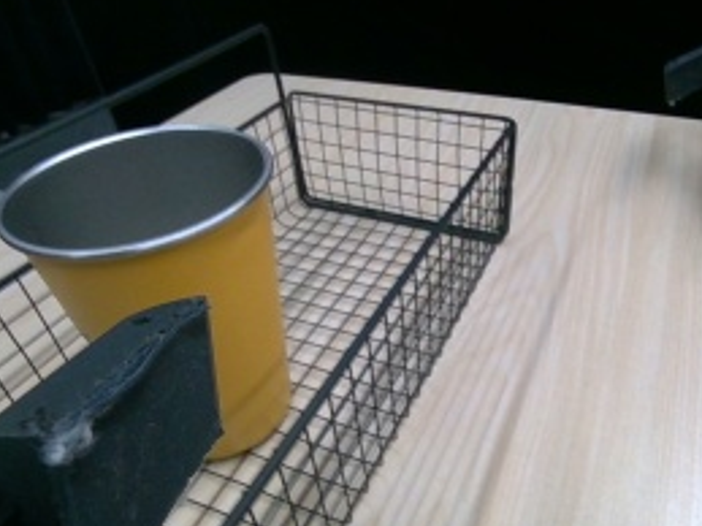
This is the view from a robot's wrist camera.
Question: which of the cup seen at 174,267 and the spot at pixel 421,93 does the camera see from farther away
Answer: the spot at pixel 421,93

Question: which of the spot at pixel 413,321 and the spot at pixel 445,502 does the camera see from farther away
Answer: the spot at pixel 413,321

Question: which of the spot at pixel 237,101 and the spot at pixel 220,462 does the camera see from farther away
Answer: the spot at pixel 237,101

